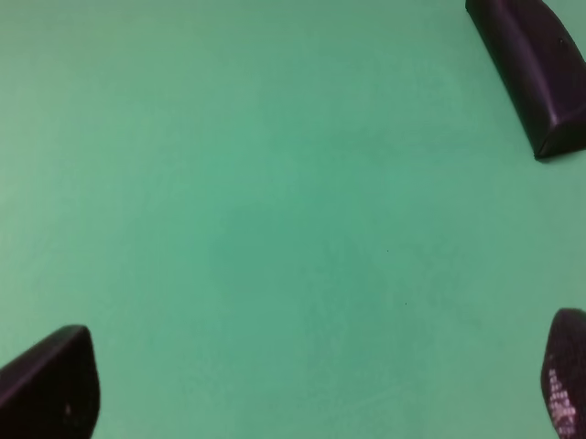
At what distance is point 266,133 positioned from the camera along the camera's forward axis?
450 mm

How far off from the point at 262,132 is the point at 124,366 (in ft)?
0.677

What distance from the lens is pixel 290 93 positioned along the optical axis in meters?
0.472

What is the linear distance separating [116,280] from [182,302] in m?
0.050

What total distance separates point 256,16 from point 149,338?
31.6 centimetres

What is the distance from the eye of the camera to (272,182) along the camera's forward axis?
42.5cm

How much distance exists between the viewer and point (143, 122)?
1.508 feet

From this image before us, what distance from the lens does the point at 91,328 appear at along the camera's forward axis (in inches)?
14.47

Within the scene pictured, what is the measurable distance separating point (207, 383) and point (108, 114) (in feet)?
0.799

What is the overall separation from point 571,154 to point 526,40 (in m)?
0.098

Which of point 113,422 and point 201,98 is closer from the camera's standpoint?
point 113,422

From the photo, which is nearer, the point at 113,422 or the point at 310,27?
the point at 113,422

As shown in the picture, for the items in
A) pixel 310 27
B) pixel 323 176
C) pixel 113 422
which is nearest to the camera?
pixel 113 422

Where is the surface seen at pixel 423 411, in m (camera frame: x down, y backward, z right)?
(0.116, -0.335, 0.078)

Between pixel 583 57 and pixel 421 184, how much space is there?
0.197 m

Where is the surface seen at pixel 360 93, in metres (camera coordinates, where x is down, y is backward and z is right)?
(-0.103, -0.470, 0.057)

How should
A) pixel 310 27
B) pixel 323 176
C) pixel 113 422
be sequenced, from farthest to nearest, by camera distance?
pixel 310 27, pixel 323 176, pixel 113 422

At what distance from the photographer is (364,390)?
342 millimetres

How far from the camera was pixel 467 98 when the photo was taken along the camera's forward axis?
46.4cm

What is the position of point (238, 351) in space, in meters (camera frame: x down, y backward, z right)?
(0.087, -0.357, -0.034)

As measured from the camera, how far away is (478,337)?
35.8 cm

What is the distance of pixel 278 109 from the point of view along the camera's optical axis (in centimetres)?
46.3
